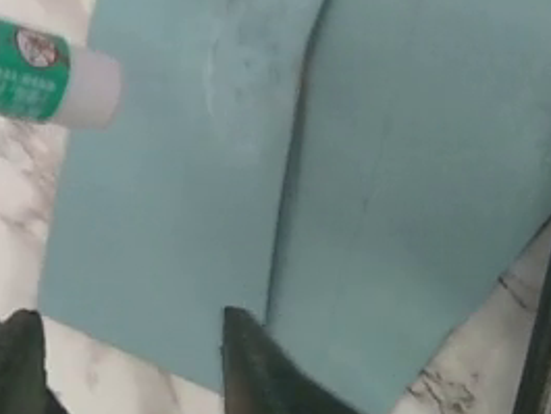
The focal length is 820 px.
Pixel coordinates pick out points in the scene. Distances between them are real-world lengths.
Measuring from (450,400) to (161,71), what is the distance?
0.453ft

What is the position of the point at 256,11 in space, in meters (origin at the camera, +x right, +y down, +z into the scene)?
(-0.006, -0.061, 0.259)

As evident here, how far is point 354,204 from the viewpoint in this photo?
25.0 centimetres

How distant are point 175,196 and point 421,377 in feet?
0.32

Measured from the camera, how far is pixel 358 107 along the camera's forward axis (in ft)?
0.81

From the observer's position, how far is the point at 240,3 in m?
0.26

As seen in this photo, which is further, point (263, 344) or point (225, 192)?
point (225, 192)

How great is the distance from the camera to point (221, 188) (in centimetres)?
26.6

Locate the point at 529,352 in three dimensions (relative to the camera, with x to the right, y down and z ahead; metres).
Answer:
(0.062, 0.036, 0.212)

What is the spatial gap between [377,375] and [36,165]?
14.3cm

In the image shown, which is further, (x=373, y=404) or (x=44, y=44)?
(x=373, y=404)

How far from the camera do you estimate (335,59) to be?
0.822 feet

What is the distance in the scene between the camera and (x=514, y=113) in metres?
0.23

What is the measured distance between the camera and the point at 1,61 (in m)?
0.15

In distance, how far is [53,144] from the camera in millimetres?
292

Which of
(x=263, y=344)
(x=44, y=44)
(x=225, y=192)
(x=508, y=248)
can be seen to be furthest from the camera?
(x=225, y=192)

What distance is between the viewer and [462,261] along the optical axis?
239 millimetres

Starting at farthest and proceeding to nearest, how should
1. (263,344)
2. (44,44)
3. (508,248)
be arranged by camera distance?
1. (508,248)
2. (44,44)
3. (263,344)

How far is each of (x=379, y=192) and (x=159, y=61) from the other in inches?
3.40

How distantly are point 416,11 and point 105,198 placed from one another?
4.76 inches

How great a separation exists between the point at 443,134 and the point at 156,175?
95mm

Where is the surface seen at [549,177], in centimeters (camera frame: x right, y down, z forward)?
(7.3, -0.8, 22.9)
